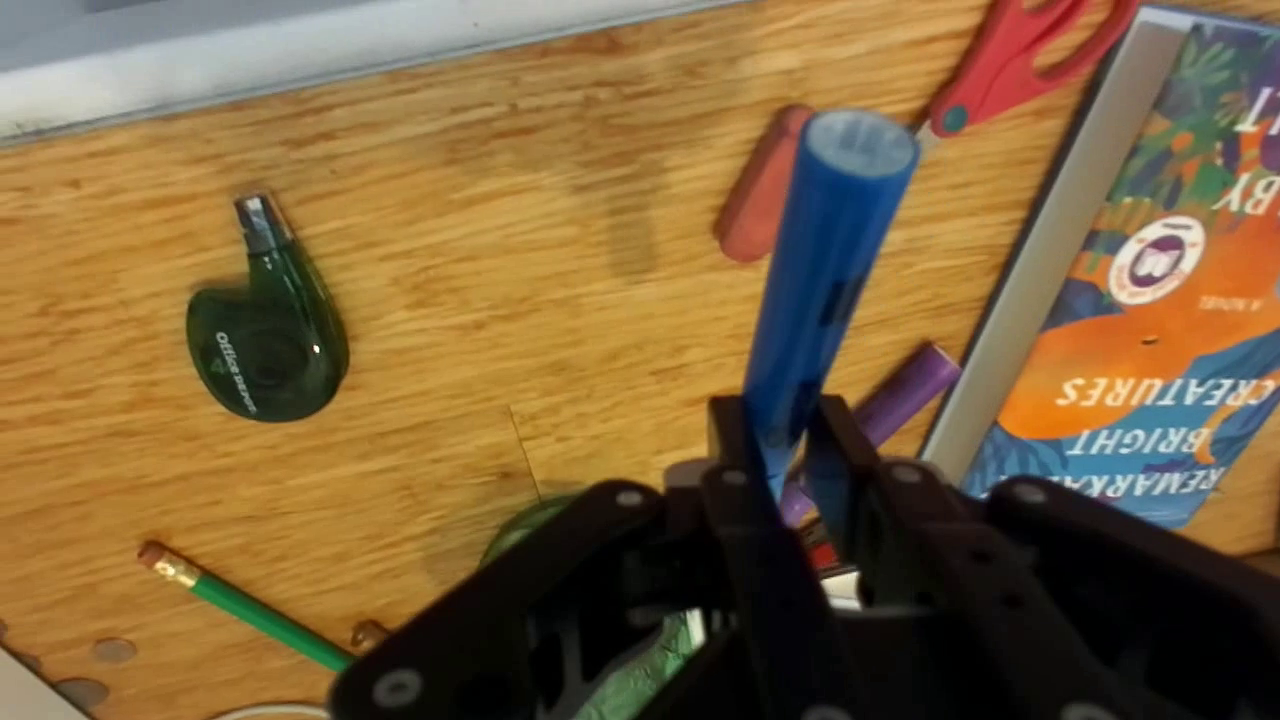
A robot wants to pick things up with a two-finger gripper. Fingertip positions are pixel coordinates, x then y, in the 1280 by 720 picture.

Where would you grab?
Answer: [[159, 317], [361, 290]]

